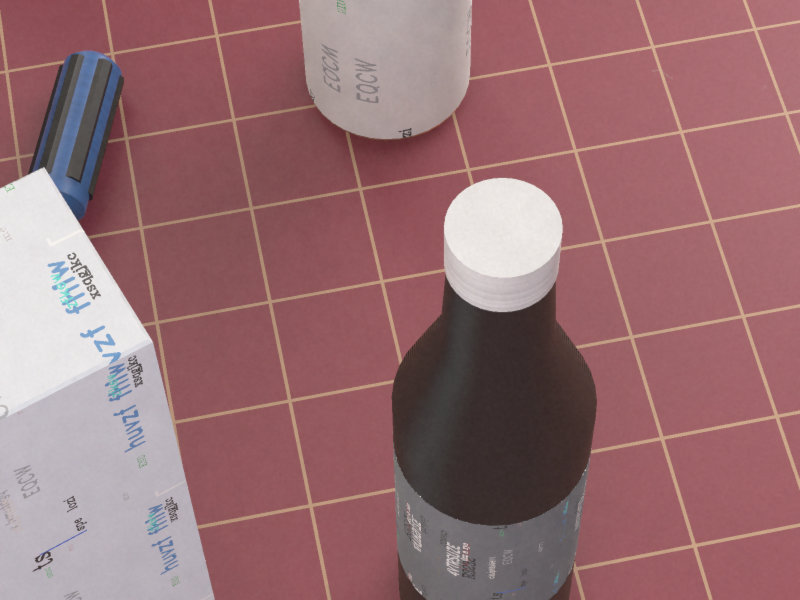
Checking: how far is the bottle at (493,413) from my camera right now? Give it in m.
Its depth is about 0.565 m.

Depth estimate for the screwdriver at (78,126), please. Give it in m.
The screwdriver at (78,126) sits about 0.792 m away.

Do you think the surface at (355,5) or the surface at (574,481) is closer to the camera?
The closer one is the surface at (574,481).

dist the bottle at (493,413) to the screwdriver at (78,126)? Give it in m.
My estimate is 0.289 m.

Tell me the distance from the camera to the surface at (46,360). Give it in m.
Close to 0.436 m.

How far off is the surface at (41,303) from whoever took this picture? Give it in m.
I'd estimate 0.444 m.

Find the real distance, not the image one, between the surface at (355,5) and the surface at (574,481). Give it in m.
Looks like 0.220 m.

